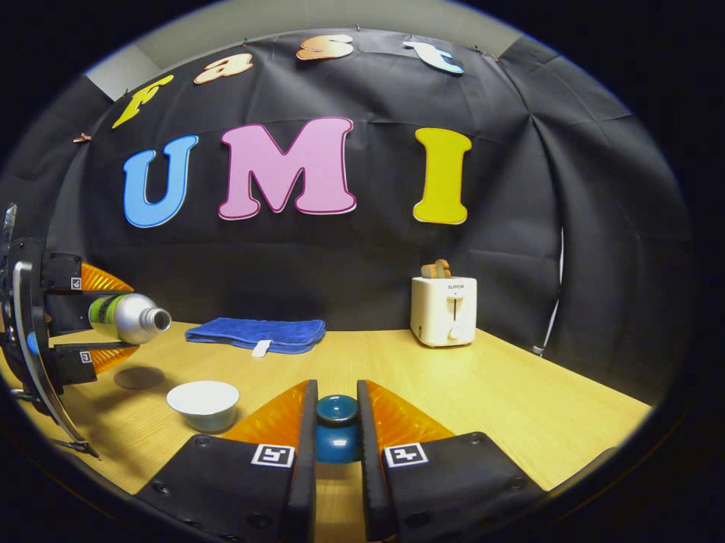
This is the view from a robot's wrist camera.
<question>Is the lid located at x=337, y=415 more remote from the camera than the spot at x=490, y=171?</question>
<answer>no</answer>
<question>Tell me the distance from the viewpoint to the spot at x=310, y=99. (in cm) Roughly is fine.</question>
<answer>52 centimeters</answer>
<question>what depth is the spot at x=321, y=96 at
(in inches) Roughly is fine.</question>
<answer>21 inches</answer>
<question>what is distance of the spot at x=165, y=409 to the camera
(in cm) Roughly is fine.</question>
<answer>17 centimeters</answer>
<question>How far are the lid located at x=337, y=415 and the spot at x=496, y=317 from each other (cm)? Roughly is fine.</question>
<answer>61 centimeters</answer>
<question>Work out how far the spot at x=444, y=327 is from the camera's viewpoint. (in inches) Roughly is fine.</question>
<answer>18 inches</answer>
